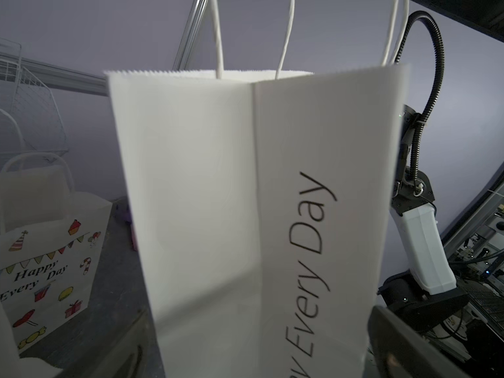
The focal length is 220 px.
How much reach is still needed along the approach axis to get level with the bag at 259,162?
Around 39 mm forward.
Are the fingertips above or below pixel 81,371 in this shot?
The fingertips appear above pixel 81,371 in the shot.
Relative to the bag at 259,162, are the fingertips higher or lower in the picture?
The fingertips are lower in the picture.
